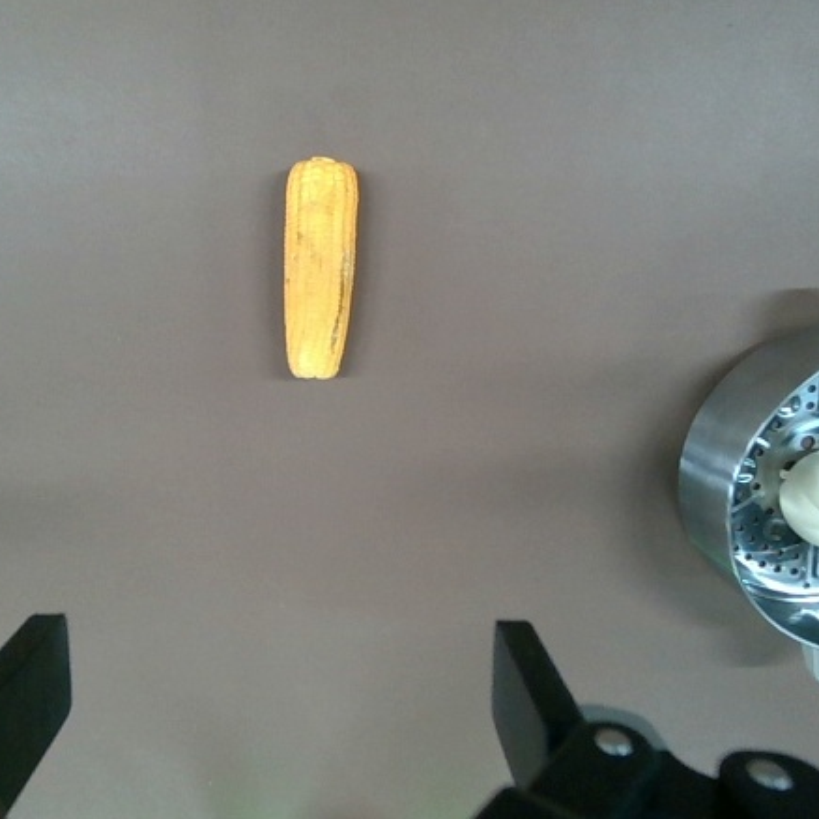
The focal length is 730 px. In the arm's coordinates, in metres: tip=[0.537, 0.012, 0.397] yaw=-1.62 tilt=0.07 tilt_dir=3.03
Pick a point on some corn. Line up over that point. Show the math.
Corn: pixel (320, 191)
Spot straight below the gripper: (317, 361)
Offset right in the image ≈ 0.004 m
Offset up in the image ≈ 0.118 m
Image right, in the arm's axes = (cos(yaw), sin(yaw)) = (cos(-1.62), sin(-1.62)) = (-0.049, -0.999)
Image up, in the arm's axes = (-sin(yaw), cos(yaw)) = (0.999, -0.049)
Move = offset right · image right + offset up · image up = 0.004 · (-0.049, -0.999) + 0.118 · (0.999, -0.049) = (0.118, -0.010) m
Goal = tip + move = (0.537, 0.012) + (0.118, -0.010) = (0.655, 0.002) m
Length of the move = √(0.118² + (-0.010)²) = 0.118 m
Lined up already (within 0.02 m)? 0.118 ≥ 0.02, so no
